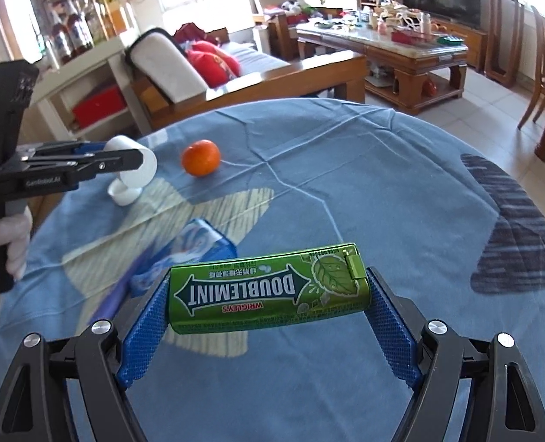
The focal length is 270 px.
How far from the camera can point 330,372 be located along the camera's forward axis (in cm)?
13.2

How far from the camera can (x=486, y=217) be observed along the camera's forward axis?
6.50 inches

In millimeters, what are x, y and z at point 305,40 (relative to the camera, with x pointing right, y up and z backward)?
(314, 1652, -2064)

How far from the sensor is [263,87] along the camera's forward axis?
0.837 metres

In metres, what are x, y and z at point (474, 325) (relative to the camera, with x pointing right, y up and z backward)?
(0.126, -0.068, -0.124)

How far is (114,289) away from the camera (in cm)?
18.2

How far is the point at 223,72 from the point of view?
967mm

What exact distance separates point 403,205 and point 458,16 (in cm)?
355.5

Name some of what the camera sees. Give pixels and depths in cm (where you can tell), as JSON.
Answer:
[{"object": "table", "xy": [351, 193], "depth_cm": 21.5}, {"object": "orange", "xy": [201, 158], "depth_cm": 24.8}, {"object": "green gum pack", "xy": [267, 289], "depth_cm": 10.5}, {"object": "white cap", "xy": [124, 190]}, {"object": "blue wrapper", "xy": [194, 249], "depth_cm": 17.9}]

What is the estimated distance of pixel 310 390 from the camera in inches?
5.03

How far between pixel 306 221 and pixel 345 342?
0.097 metres

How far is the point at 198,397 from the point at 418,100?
6.288ft

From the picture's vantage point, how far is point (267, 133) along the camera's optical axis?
0.289 metres

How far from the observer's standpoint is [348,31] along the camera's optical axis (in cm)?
167.1

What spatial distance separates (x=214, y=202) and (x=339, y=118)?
0.553 feet

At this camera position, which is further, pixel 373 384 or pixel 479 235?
pixel 479 235

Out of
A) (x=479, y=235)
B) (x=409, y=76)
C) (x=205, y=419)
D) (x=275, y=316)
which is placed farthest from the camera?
(x=409, y=76)

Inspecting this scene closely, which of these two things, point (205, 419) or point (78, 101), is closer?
point (205, 419)
